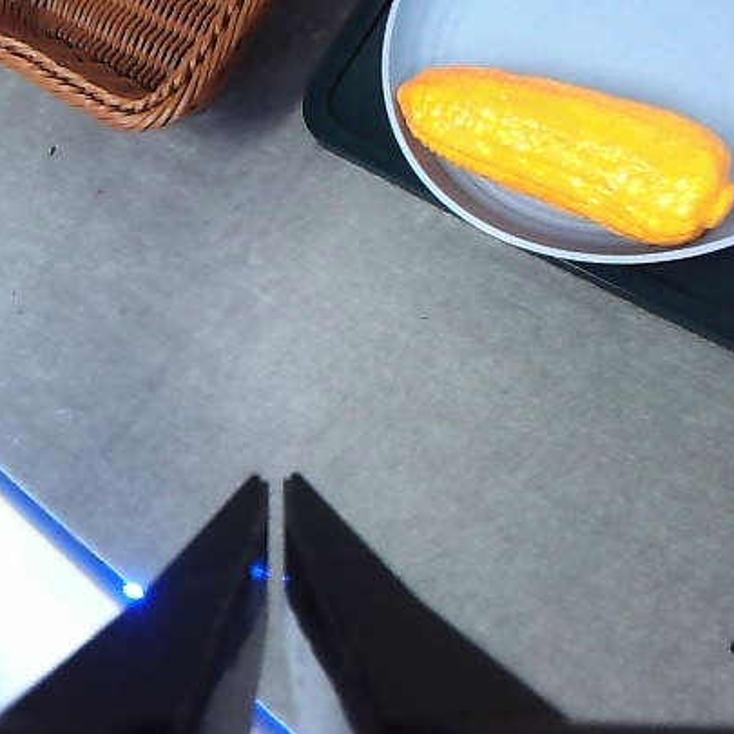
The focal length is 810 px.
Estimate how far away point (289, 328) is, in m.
0.379
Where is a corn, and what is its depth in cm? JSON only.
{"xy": [633, 167], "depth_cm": 29.9}
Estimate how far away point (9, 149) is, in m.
0.471
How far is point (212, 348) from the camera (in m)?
0.390
